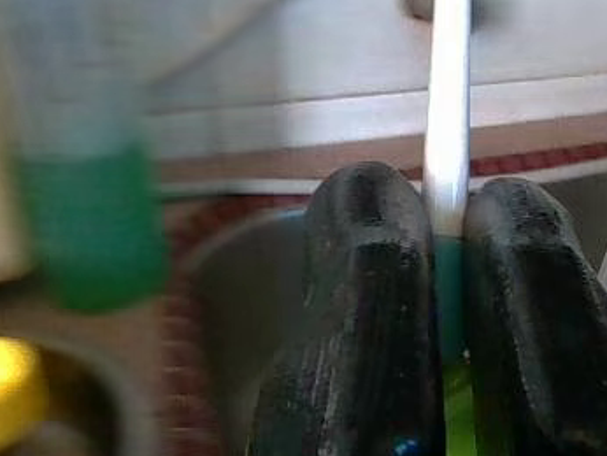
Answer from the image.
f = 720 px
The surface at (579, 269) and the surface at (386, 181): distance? About 1.1 inches
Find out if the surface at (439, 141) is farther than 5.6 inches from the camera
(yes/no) No
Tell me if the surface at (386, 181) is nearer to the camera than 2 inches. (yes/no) No
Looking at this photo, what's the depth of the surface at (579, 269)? About 2.8 inches
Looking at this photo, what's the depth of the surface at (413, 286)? About 2.8 inches
